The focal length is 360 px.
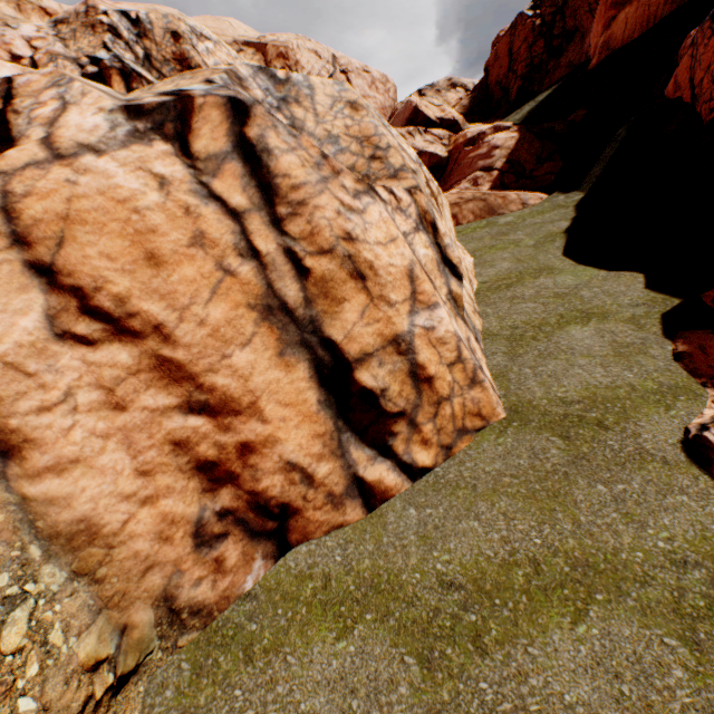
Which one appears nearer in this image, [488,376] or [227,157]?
[227,157]

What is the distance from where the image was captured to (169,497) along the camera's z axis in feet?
16.5

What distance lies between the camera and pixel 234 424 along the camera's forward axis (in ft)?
18.0

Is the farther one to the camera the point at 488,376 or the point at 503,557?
the point at 488,376

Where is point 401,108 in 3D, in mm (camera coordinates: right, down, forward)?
(3692, -20794, 29906)

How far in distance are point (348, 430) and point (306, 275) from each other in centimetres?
275

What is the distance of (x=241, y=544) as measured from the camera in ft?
17.8

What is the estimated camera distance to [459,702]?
4.07 meters

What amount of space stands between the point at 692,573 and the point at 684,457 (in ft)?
6.30

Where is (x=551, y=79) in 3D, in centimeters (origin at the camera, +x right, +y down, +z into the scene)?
(2026, -2885, 3716)

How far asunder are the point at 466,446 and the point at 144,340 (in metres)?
5.83

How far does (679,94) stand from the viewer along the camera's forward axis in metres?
14.1

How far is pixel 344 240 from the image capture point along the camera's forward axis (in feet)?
21.2

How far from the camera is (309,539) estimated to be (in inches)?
231

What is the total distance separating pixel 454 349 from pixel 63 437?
639 centimetres

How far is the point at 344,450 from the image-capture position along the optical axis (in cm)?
609

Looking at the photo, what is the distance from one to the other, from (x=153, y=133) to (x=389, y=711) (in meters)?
8.69

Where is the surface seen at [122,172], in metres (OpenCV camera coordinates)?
(-3.52, -2.77, 5.35)

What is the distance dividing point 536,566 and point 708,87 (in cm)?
1690

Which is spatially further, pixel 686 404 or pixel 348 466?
pixel 686 404

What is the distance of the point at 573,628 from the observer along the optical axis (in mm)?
4355

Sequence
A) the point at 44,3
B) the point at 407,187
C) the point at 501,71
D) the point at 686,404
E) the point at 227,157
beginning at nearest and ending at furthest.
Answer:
the point at 227,157
the point at 686,404
the point at 407,187
the point at 501,71
the point at 44,3

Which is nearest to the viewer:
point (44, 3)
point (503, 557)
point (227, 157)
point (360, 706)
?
point (360, 706)
